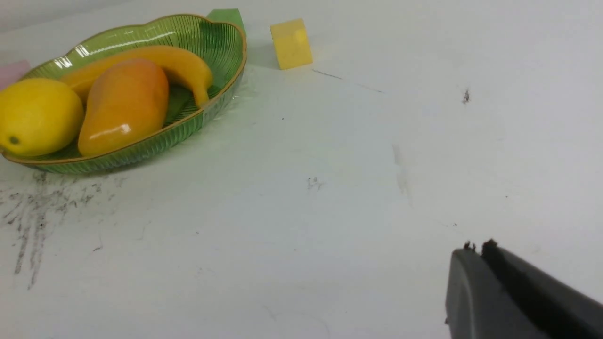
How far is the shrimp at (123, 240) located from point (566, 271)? I can't spot any shrimp.
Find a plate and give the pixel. (207, 42)
